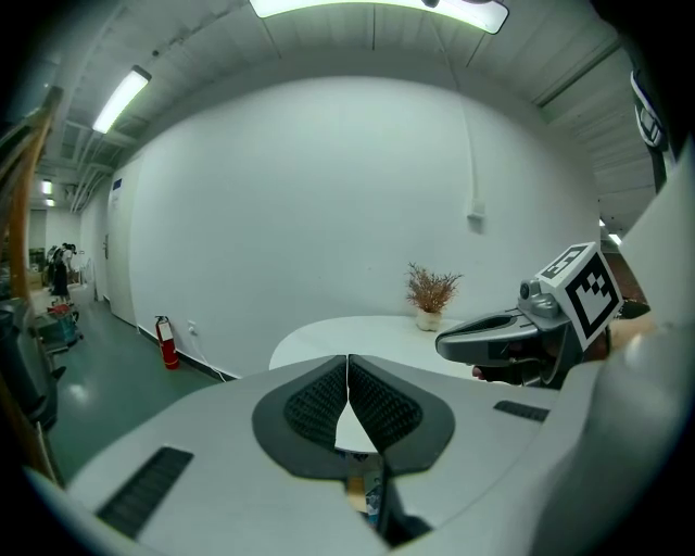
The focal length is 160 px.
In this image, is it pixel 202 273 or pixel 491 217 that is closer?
pixel 491 217

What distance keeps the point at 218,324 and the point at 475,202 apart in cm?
166.3

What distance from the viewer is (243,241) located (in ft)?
2.718

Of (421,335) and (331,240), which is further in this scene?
(331,240)

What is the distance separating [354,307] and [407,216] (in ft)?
1.714

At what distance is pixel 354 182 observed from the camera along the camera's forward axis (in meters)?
0.747

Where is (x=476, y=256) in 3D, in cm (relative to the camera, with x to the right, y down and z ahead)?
(69.2, -9.1, 72.8)

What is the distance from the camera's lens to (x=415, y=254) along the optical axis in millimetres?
761

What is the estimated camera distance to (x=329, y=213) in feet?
2.540

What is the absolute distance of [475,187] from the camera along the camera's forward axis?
2.240ft

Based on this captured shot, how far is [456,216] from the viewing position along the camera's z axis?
717 millimetres

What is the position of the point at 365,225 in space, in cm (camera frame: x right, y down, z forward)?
(10.0, -23.5, 76.7)

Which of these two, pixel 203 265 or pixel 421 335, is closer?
pixel 421 335

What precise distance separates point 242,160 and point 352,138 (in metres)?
0.651

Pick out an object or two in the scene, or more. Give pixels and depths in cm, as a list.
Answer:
- plant (432,293): 60.1 cm

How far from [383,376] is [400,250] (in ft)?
2.472

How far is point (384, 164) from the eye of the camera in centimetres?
72.2

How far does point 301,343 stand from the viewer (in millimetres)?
477
